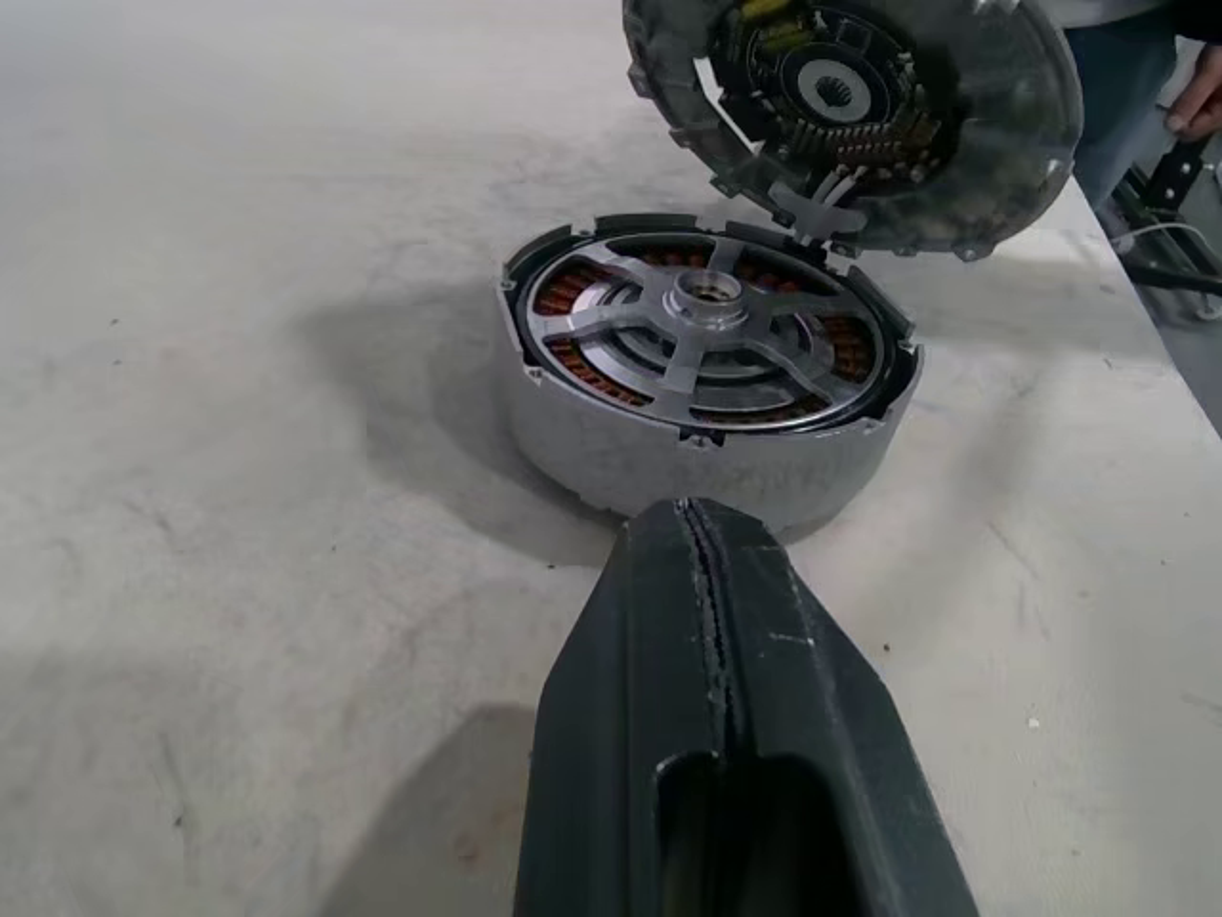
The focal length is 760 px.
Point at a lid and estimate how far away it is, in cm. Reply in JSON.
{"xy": [902, 125], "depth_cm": 14.0}
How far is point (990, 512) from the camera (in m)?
0.149
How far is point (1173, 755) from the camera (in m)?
0.112
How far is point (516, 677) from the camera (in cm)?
11.1
